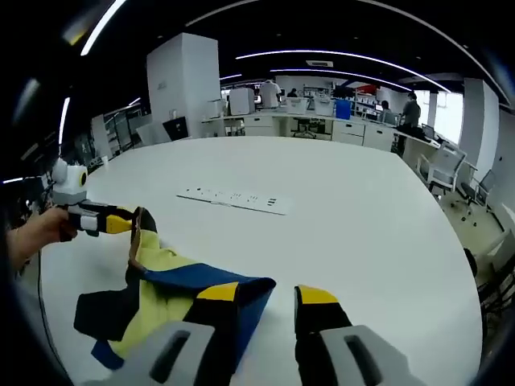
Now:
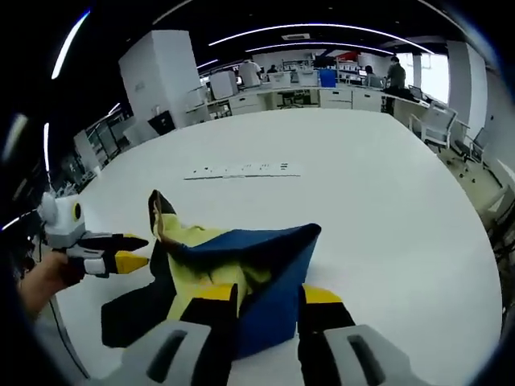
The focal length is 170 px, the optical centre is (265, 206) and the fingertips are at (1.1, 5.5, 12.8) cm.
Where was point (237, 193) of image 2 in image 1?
[220, 222]
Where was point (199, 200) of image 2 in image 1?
[184, 221]
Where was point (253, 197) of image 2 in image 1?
[233, 229]
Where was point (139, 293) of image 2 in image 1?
[112, 294]
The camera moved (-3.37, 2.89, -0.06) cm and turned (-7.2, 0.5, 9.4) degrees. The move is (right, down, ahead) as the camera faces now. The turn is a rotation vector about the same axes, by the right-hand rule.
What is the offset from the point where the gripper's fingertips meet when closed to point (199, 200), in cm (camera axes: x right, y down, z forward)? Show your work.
Match in image 1: (184, 221)
Lens distortion: too large to triangulate
Estimated depth ≈ 32.2 cm
Right of the camera ≈ -13.2 cm
Down from the camera ≈ -1.2 cm
Offset = (right, down, depth) − fingertips = (-13.2, -1.2, 32.2) − (1.1, 5.5, 12.8) = (-14.3, -6.7, 19.4) cm
If I closed now, would that point be between the fingertips? no
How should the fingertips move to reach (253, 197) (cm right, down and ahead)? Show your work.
Match in image 1: (233, 229)
Lens distortion: small
With the camera's turn undone = (233, 229) rotated by (7.2, -0.5, -9.4) degrees = (234, 213)
Shift in x = 234 − 253 = -19 px
Pixels from centre = 234 − 265 = -31 px
Depth = (focal length × move right − pixels from centre × move ahead) / shift = (170 × (-3.37) − (-31) × (-0.06)) / (-19) = (-572.9 − 1.86) / (-19) = -574.76 / (-19) = 30.3 cm
Right of the camera = (x − centre x) × depth / focal length = (253 − 265) × 30.3 / 170 = -2.1 cm
Down from the camera = (y − centre y) × depth / focal length = (197 − 206) × 30.3 / 170 = -1.6 cm
Offset = (right, down, depth) − fingertips = (-2.1, -1.6, 30.3) − (1.1, 5.5, 12.8) = (-3.2, -7.1, 17.5) cm
If I closed now, would that point be between the fingertips? no
